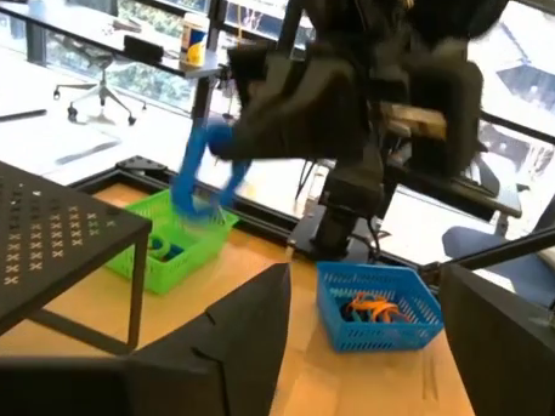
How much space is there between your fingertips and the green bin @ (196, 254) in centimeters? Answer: approximately 41 centimetres
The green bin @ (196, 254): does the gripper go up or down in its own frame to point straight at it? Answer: down
